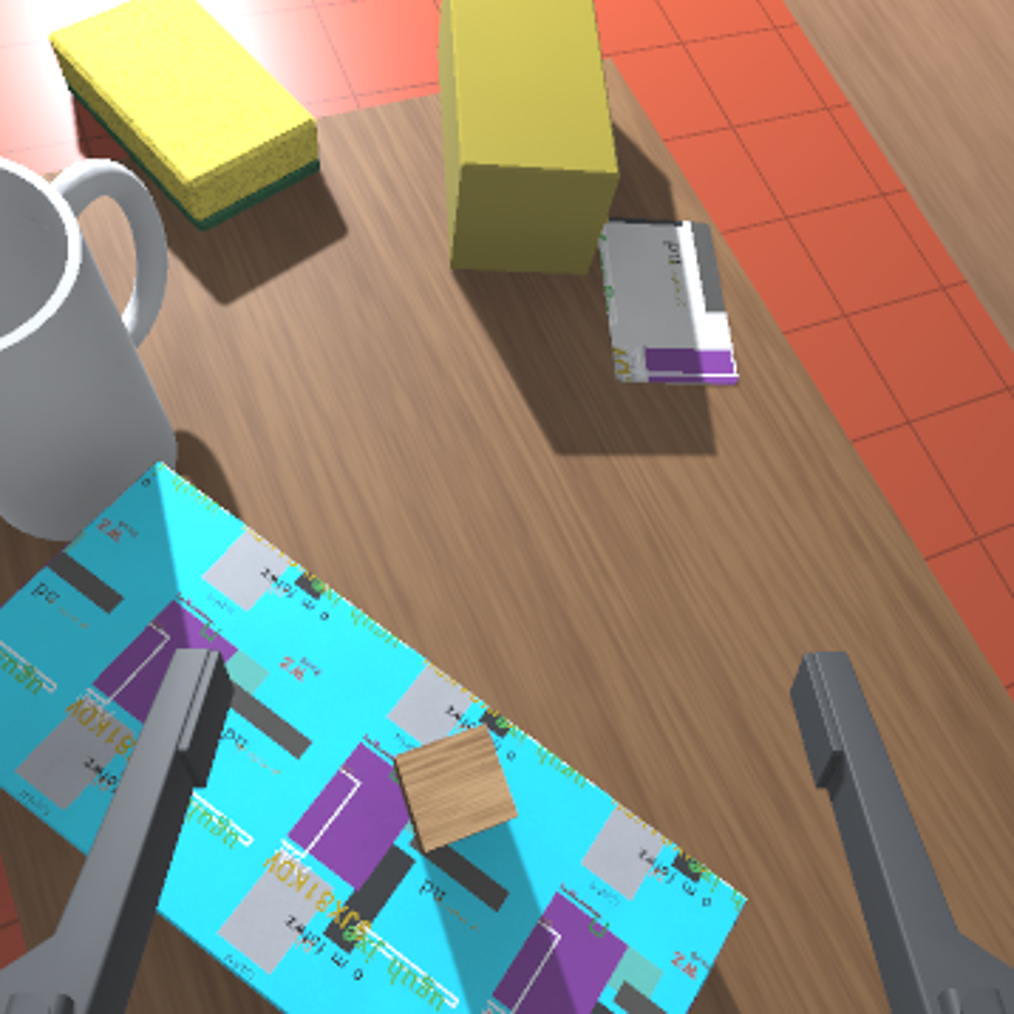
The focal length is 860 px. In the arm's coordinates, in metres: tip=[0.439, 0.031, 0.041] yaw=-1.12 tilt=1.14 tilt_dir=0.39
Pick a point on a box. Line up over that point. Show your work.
Box: pixel (318, 853)
Spot straight below the gripper: (473, 737)
Error right in the image ≈ -0.037 m
Error up in the image ≈ -0.028 m
Image right, in the arm's axes = (cos(yaw), sin(yaw)) = (cos(-1.12), sin(-1.12)) = (0.436, -0.900)
Image up, in the arm's axes = (-sin(yaw), cos(yaw)) = (0.900, 0.436)
Move = error right × image right + error up × image up = -0.037 × (0.436, -0.900) + (-0.028) × (0.900, 0.436) = (-0.041, 0.021) m
New position = tip + move = (0.439, 0.031) + (-0.041, 0.021) = (0.398, 0.052) m
Distance to move = √((-0.041)² + 0.021²) = 0.046 m
Lined up to begin with (within 0.02 m)? 0.046 ≥ 0.02, so no
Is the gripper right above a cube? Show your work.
Cube: pixel (454, 788)
Spot straight below the gripper: (473, 737)
Error right in the image ≈ -0.004 m
Error up in the image ≈ -0.013 m
Image right, in the arm's axes = (cos(yaw), sin(yaw)) = (cos(-1.12), sin(-1.12)) = (0.436, -0.900)
Image up, in the arm's axes = (-sin(yaw), cos(yaw)) = (0.900, 0.436)
Move = error right × image right + error up × image up = -0.004 × (0.436, -0.900) + (-0.013) × (0.900, 0.436) = (-0.013, -0.002) m
New position = tip + move = (0.439, 0.031) + (-0.013, -0.002) = (0.426, 0.029) m
Distance to move = √((-0.013)² + (-0.002)²) = 0.013 m
Lined up (within 0.02 m)? 0.013 < 0.02, so yes
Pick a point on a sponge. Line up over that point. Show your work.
Sponge: pixel (188, 103)
Spot straight below the gripper: (473, 737)
Error right in the image ≈ -0.115 m
Error up in the image ≈ 0.251 m
Image right, in the arm's axes = (cos(yaw), sin(yaw)) = (cos(-1.12), sin(-1.12)) = (0.436, -0.900)
Image up, in the arm's axes = (-sin(yaw), cos(yaw)) = (0.900, 0.436)
Move = error right × image right + error up × image up = -0.115 × (0.436, -0.900) + 0.251 × (0.900, 0.436) = (0.176, 0.213) m
New position = tip + move = (0.439, 0.031) + (0.176, 0.213) = (0.615, 0.244) m
Distance to move = √(0.176² + 0.213²) = 0.276 m
Lined up to begin with (within 0.02 m)? 0.276 ≥ 0.02, so no
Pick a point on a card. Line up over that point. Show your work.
Card: pixel (664, 301)
Spot straight below the gripper: (473, 737)
Error right in the image ≈ 0.086 m
Error up in the image ≈ 0.202 m
Image right, in the arm's axes = (cos(yaw), sin(yaw)) = (cos(-1.12), sin(-1.12)) = (0.436, -0.900)
Image up, in the arm's axes = (-sin(yaw), cos(yaw)) = (0.900, 0.436)
Move = error right × image right + error up × image up = 0.086 × (0.436, -0.900) + 0.202 × (0.900, 0.436) = (0.219, 0.011) m
New position = tip + move = (0.439, 0.031) + (0.219, 0.011) = (0.658, 0.042) m
Distance to move = √(0.219² + 0.011²) = 0.219 m
Lined up to begin with (within 0.02 m)? 0.219 ≥ 0.02, so no
